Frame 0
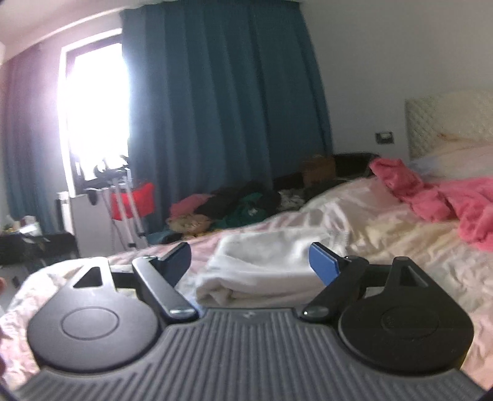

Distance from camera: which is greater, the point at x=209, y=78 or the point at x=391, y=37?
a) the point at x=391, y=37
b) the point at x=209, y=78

b

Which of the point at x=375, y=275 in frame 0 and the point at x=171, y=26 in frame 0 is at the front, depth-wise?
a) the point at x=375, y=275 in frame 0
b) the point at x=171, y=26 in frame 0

a

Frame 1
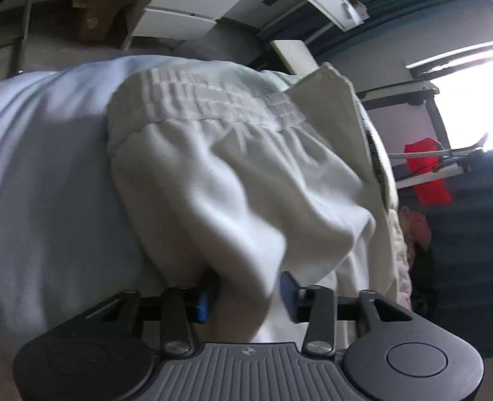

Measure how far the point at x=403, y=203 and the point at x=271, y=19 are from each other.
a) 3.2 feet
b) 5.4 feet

b

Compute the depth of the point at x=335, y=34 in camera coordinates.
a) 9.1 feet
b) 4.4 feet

b

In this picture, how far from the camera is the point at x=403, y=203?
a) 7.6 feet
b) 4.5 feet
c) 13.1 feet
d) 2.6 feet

b

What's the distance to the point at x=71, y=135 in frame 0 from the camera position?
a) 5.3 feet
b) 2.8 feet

a

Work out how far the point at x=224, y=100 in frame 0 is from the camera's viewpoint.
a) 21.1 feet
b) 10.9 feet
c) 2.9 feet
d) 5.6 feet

d

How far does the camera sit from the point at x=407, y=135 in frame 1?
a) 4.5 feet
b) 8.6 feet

a

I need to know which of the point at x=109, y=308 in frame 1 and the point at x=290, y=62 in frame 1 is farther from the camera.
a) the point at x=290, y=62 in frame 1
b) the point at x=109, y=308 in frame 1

a

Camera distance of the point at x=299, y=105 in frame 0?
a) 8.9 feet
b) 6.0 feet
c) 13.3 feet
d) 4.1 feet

b

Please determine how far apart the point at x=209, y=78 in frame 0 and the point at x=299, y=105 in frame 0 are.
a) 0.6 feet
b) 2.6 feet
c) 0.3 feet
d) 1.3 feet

b

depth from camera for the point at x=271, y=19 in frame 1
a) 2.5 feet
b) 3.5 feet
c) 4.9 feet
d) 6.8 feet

c

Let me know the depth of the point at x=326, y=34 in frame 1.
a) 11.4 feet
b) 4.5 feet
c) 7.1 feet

b

